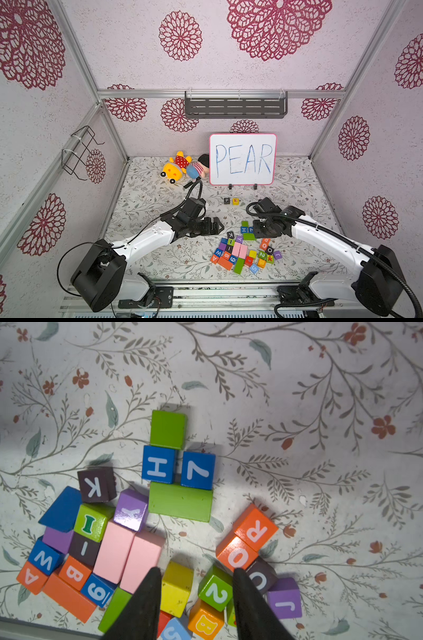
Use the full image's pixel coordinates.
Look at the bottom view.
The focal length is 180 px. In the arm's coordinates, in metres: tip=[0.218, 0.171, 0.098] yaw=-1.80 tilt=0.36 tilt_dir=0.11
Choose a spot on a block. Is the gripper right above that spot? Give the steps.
Block: pixel (31, 578)
Where the gripper would land: (208, 520)
Error right in the image: about -0.195 m
Error up in the image: about -0.067 m
Image right, in the arm's axes = (cos(yaw), sin(yaw)) = (cos(-1.80), sin(-1.80)) = (-0.227, -0.974)
Image up, in the arm's axes = (-sin(yaw), cos(yaw)) = (0.974, -0.227)
Move = error right * image right + error up * image up = -0.195 * (-0.227, -0.974) + (-0.067) * (0.974, -0.227) = (-0.021, 0.205) m
Target = tip + move = (0.218, 0.171) + (-0.021, 0.205) = (0.197, 0.376) m
Distance to move = sqrt((-0.021)^2 + 0.205^2) = 0.206 m
Lined up (within 0.02 m)? 0.206 >= 0.02, so no
